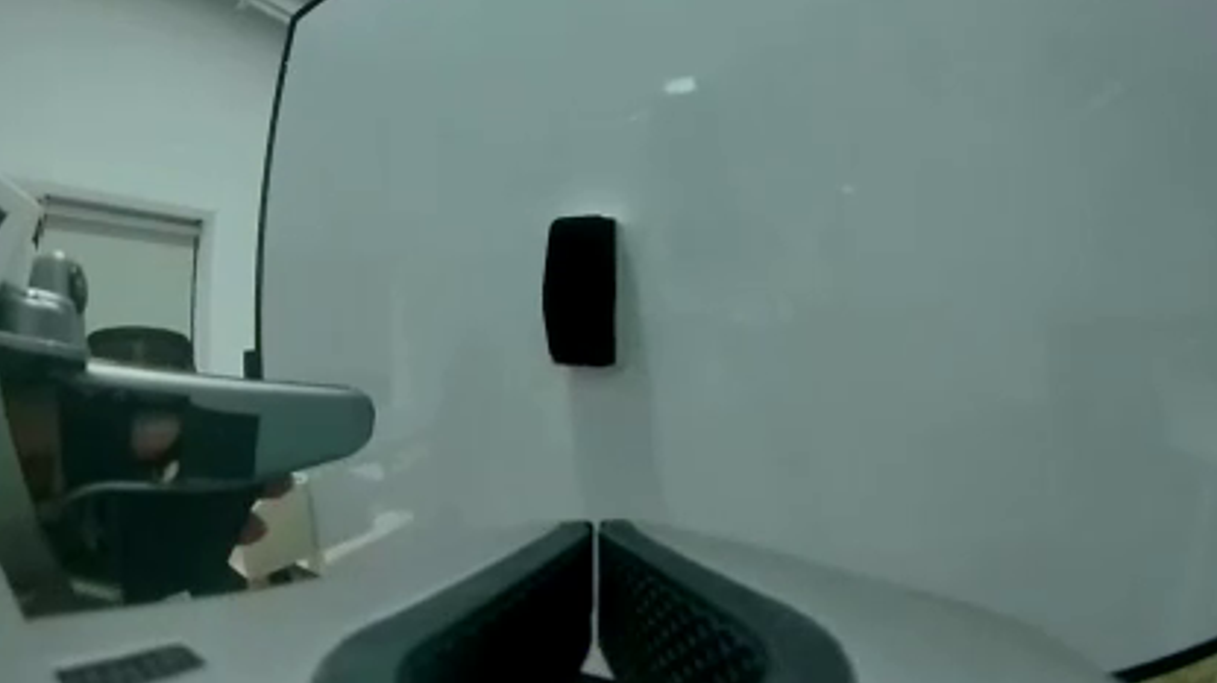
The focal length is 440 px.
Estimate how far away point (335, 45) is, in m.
0.54
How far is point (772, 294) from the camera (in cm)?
29.2
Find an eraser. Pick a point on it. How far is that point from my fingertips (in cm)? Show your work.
Where the fingertips would meet: pixel (558, 511), depth ≈ 10.7 cm
Eraser: pixel (579, 288), depth ≈ 31.7 cm
Forward = object depth - fingertip depth = 31.7 - 10.7 = 21.0 cm
Right of the fingertips ≈ 0.2 cm
Down from the fingertips ≈ -6.3 cm
Total distance = √(forward² + right² + down²) = √(21.0² + 0.2² + (-6.3)²) = 21.9 cm
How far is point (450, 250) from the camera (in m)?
0.41
